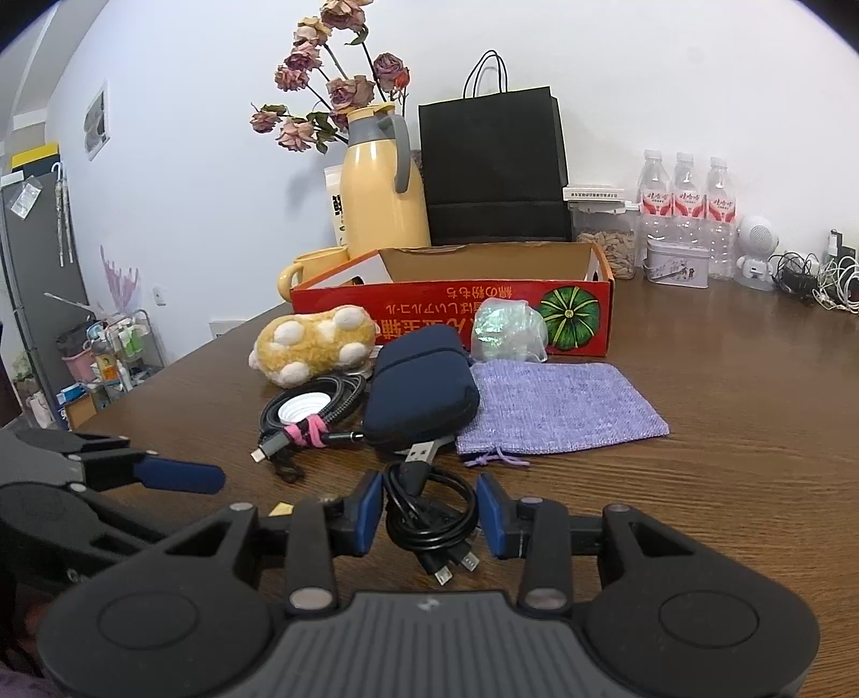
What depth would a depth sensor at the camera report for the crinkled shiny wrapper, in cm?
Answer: 29.9cm
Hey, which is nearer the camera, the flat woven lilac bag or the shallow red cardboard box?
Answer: The flat woven lilac bag
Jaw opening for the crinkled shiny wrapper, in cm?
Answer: 5.9cm
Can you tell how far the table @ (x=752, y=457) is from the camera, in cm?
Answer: 19.3cm
